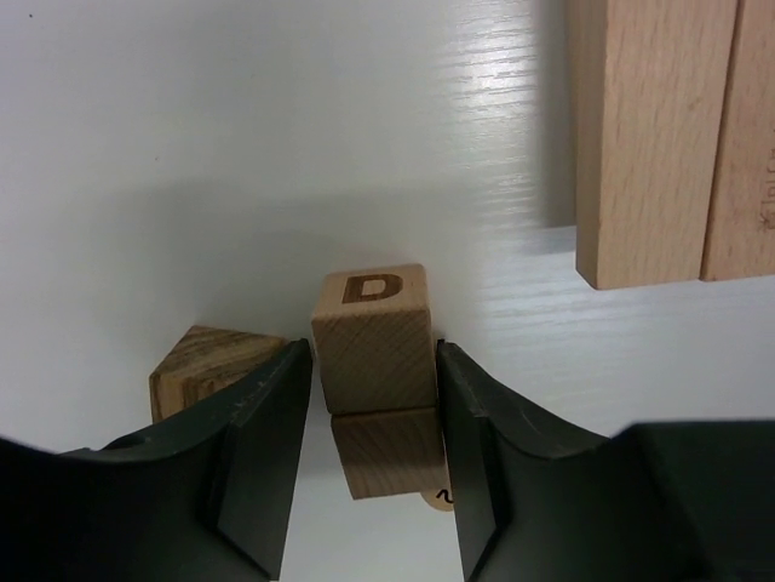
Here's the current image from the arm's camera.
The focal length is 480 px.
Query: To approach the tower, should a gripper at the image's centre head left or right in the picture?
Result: right
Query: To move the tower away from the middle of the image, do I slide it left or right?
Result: right
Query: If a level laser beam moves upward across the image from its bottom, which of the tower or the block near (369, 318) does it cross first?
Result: the block
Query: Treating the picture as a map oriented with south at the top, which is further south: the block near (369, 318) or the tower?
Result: the tower
